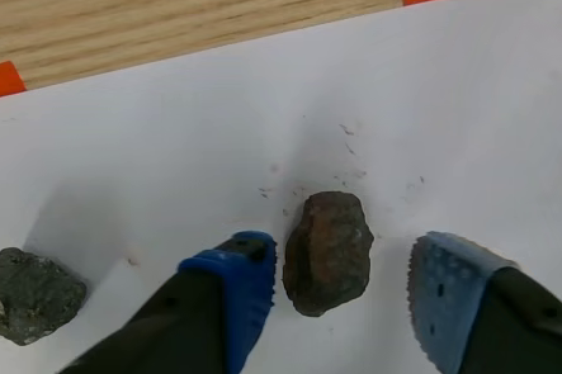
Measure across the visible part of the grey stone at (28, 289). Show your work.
Actual span ~ 2.0 cm
Edges: (3, 337), (45, 258)
Span in pixels = sqrt((45 - 3)**2 + (337 - 258)**2) = 89 px
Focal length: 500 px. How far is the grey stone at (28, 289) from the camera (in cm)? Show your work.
Distance from the camera = focal length * actual span / span in pixels = 500 * 2.0 / 89 = 11.2 cm
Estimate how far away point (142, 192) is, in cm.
11.8
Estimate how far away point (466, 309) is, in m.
0.112
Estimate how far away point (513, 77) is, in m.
0.110
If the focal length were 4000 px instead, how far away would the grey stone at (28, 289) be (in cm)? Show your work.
Distance from the camera = focal length * actual span / span in pixels = 4000 * 2.0 / 89 = 89.9 cm
